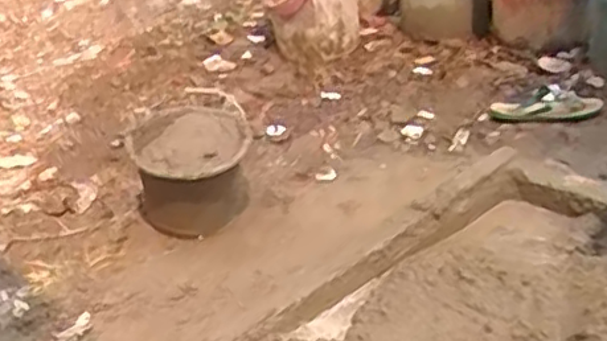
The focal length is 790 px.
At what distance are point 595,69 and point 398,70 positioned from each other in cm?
52.6

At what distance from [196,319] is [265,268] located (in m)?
0.230

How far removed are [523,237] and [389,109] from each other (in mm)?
714

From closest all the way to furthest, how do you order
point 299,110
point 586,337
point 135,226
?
point 586,337
point 135,226
point 299,110

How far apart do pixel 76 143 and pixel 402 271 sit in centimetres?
111.9

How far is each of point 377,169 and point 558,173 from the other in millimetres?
419

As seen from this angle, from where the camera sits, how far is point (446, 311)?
108.2 centimetres

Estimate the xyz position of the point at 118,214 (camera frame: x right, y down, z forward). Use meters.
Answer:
(-0.402, 0.096, 1.681)

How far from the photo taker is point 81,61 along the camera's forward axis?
8.279ft

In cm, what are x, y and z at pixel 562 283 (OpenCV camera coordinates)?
(40.3, 17.6, 125.1)

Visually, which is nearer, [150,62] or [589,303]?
[589,303]

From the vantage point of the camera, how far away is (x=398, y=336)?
1.051 m

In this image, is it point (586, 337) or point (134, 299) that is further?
point (134, 299)

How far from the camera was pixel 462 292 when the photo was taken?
1.156 meters

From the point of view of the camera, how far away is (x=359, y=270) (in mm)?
1257

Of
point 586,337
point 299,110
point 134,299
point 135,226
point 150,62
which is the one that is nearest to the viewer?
point 586,337

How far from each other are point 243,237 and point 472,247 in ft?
2.005

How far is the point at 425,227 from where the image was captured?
1340 millimetres

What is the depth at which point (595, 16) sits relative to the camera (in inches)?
84.08

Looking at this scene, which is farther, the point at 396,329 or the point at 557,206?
the point at 557,206

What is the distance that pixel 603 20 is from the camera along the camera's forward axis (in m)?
2.083

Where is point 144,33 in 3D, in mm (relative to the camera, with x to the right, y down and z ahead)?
(-547, -473, 2692)

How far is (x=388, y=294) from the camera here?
114.1 cm
